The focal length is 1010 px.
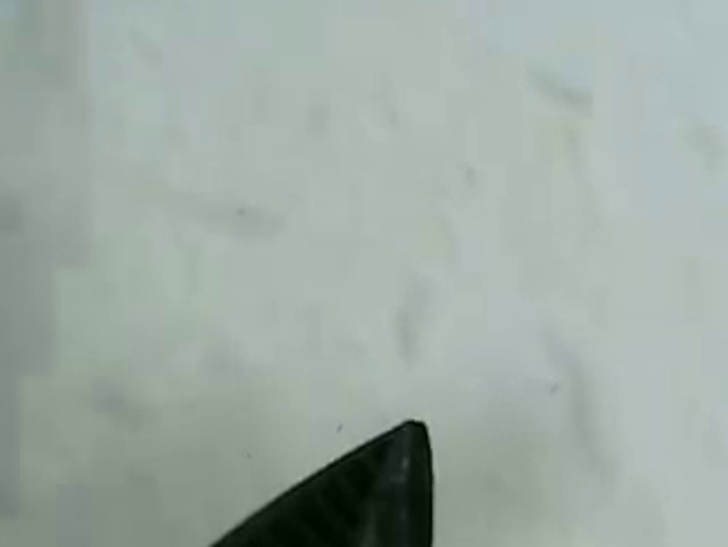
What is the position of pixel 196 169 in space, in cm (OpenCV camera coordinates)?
(-3.7, -2.3, 23.4)

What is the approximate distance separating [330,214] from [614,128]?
0.065 metres

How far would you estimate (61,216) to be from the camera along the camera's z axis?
235 mm

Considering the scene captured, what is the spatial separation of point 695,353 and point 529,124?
63 mm

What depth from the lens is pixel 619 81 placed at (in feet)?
0.733

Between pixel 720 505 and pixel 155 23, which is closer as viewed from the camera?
pixel 720 505

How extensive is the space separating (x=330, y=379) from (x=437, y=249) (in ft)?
0.118

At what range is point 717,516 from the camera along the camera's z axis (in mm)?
188

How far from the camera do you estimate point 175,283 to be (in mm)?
226

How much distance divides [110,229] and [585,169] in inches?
4.12

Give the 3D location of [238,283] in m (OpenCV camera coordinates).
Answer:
(-0.027, 0.002, 0.223)

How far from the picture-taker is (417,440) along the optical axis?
133mm

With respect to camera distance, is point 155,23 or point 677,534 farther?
point 155,23

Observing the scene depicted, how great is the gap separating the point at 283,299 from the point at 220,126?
0.044 m

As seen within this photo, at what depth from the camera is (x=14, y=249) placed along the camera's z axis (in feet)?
0.767

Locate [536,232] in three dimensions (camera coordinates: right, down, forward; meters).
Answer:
(0.037, -0.009, 0.215)

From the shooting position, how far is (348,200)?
22.5 centimetres

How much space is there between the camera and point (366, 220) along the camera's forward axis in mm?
223

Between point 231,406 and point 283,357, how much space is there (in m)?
0.015

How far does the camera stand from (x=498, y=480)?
0.651ft
